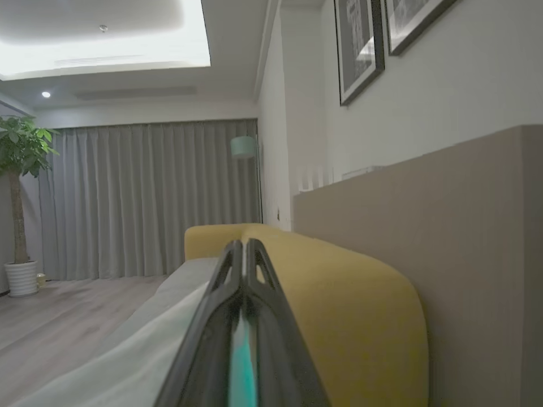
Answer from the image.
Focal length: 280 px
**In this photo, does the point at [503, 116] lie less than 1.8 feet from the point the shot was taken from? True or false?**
False.

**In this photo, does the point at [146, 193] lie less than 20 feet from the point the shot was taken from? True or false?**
True.

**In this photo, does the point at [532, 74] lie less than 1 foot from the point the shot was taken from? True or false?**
False.

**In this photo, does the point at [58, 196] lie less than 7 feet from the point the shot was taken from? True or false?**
False.

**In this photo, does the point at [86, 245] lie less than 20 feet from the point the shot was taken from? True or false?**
True.

